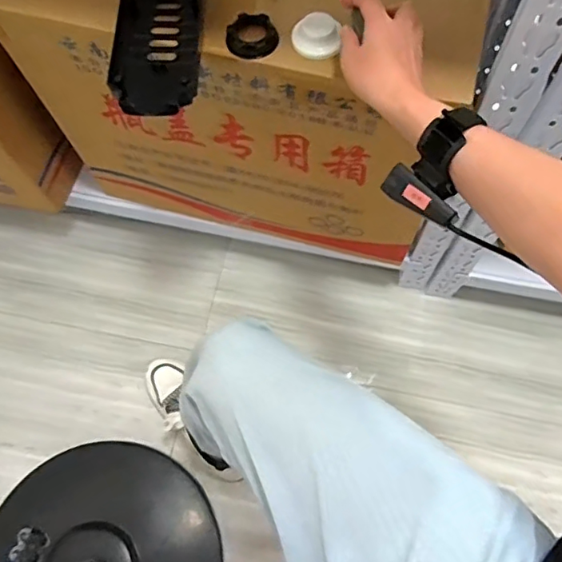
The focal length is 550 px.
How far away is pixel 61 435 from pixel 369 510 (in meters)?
0.754

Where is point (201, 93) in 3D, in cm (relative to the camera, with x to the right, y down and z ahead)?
(-9.9, -23.5, 68.2)

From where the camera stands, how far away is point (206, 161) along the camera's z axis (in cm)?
84.5

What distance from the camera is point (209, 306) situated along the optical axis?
1.132 metres

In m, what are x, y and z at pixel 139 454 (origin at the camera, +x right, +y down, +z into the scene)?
(-0.248, 0.304, 0.979)

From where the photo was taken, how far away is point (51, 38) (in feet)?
2.184

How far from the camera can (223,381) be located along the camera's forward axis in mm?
550

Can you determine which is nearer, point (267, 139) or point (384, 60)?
point (384, 60)

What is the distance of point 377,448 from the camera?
1.608ft

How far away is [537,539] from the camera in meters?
0.455

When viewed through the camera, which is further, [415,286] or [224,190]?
[415,286]

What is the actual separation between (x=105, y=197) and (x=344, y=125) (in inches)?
24.19

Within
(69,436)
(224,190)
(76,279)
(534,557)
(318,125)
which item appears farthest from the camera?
(76,279)

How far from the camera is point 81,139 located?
88.5 cm

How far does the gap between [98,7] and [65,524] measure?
0.807 m

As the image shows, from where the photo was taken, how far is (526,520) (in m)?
0.476

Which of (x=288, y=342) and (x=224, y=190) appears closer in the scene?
(x=224, y=190)

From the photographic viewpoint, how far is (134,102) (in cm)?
56.4

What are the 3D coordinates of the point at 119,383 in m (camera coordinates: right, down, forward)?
(-0.315, 0.199, 1.086)

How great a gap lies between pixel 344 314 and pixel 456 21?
0.618m

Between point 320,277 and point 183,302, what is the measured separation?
0.951 feet

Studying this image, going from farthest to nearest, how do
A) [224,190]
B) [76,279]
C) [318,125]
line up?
1. [76,279]
2. [224,190]
3. [318,125]

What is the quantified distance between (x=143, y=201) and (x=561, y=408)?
0.893 metres
